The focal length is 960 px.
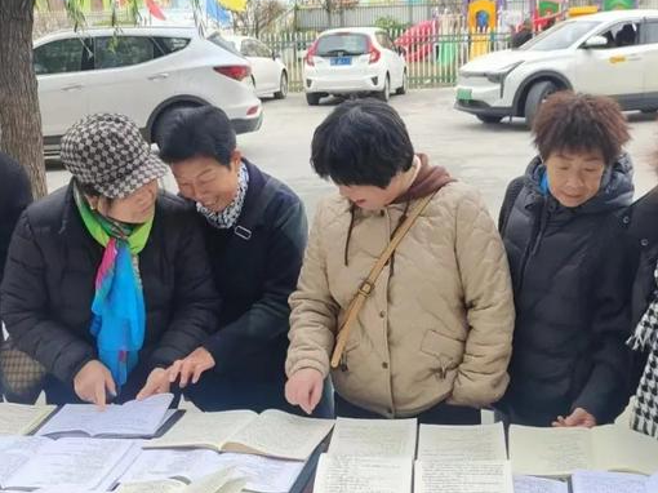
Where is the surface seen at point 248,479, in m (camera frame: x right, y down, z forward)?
(-0.16, 0.45, 1.85)

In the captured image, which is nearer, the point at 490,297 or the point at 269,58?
the point at 490,297

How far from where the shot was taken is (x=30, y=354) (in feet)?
7.61

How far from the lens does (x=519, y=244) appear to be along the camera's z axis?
7.37ft

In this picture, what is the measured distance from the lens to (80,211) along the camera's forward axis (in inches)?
89.1

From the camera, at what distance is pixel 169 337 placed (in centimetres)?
234

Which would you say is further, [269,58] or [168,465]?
[269,58]

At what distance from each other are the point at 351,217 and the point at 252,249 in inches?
13.7

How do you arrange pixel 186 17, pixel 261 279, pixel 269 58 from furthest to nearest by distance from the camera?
pixel 186 17 → pixel 269 58 → pixel 261 279

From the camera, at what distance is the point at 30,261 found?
2297 mm

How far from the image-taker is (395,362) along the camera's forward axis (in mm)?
2175

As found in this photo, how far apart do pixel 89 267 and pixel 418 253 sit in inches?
31.3

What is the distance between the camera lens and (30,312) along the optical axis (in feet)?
7.60

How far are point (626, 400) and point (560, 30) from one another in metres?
10.2

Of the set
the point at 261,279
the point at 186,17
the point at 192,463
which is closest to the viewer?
the point at 192,463

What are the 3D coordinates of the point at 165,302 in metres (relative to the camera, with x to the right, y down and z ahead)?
(-0.41, 0.14, 2.38)

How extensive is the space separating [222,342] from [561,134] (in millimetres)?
932

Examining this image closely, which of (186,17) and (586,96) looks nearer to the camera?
(586,96)

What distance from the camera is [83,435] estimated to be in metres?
2.10

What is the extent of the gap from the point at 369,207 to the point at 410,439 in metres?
0.51

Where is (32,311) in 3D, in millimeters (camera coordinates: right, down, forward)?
(-722, 159, 2321)

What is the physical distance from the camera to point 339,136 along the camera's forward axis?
2011 mm

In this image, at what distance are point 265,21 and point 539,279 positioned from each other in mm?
23517
